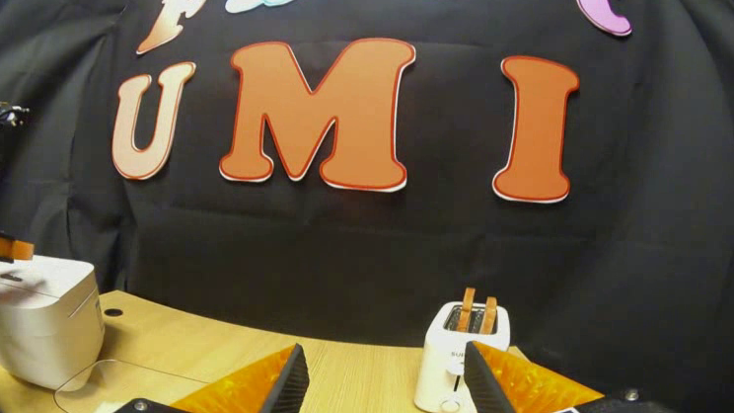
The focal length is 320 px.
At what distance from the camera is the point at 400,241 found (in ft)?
1.827

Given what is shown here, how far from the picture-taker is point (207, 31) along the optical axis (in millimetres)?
549

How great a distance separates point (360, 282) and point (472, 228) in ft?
0.778

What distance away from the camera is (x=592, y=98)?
457 millimetres

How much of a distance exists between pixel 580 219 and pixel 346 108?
495 mm

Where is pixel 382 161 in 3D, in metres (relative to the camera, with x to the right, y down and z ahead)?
(0.026, -0.086, 0.526)

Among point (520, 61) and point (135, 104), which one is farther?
point (135, 104)

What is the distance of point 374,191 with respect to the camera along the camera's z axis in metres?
0.539

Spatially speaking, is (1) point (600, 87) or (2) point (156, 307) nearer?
(1) point (600, 87)

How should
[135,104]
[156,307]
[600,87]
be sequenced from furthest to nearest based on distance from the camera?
[156,307] > [135,104] > [600,87]

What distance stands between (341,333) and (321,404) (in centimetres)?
22.6

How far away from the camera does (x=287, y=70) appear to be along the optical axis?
520 millimetres

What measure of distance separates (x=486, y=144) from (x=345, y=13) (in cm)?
39.8

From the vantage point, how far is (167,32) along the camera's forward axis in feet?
1.877

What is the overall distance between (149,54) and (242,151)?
1.540 ft

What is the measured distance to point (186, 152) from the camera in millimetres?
571

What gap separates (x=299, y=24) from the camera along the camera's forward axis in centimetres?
52.1

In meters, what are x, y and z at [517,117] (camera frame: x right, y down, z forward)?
(0.262, -0.178, 0.485)

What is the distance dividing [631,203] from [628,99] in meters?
0.245

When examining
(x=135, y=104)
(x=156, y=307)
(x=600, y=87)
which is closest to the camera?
(x=600, y=87)

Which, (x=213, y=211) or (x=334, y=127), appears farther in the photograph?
(x=213, y=211)

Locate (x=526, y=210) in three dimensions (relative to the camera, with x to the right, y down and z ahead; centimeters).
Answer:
(28.7, 0.9, 51.5)

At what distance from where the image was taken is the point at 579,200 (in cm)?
49.4
